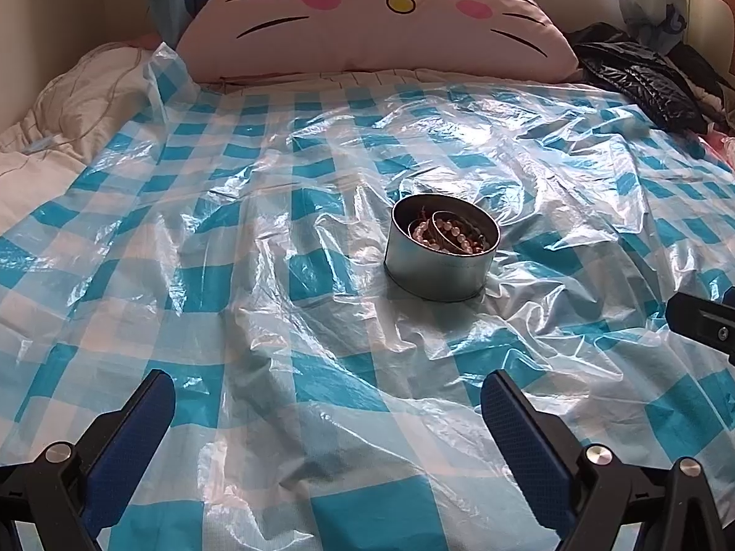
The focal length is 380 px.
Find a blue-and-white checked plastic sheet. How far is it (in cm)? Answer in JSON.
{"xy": [266, 310], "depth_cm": 28.1}
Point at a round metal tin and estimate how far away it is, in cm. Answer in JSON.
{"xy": [443, 260], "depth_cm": 28.0}
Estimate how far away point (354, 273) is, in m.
0.320
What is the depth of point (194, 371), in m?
0.245
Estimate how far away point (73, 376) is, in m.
0.207
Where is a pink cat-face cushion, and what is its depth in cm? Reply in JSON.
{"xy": [378, 8], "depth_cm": 76.6}
